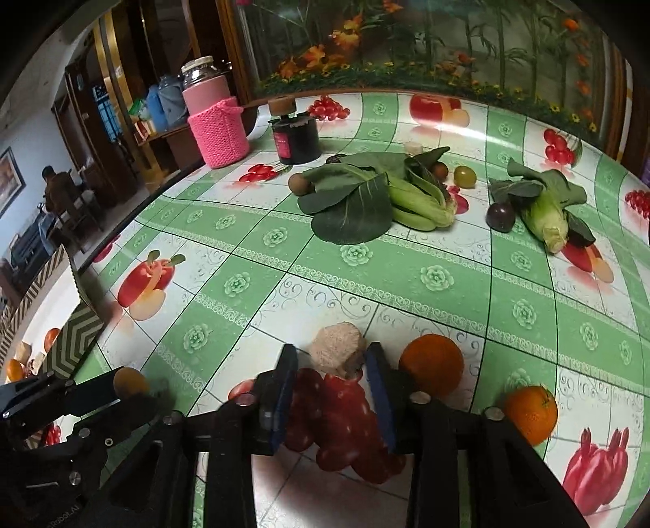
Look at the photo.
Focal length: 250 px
> From this vantage point, how far off is the pale pinkish chunk at (x=337, y=353), in cm?
Around 11.3 cm.
> Please tell me whether pixel (x=388, y=165) or the orange at (x=431, y=364) is farther from the camera.
Pixel (x=388, y=165).
> If you measured straight from pixel (x=388, y=165) to the pale pinkish chunk at (x=337, y=353) with a ruler, what would you get, in cm?
Around 17.0 cm.
> I'd like the distance from the camera to pixel (x=527, y=247). (in cm)
Around 16.0 cm.
> What's the range from the camera to pixel (x=436, y=408), in cm?
Around 7.0 cm.
> Between pixel (x=522, y=365) and pixel (x=256, y=130), how much farther out is the latter, in cm?
Around 31.3 cm.
> For the log: distance between the orange at (x=431, y=364) and pixel (x=436, y=408), in cm?
Around 2.9 cm.
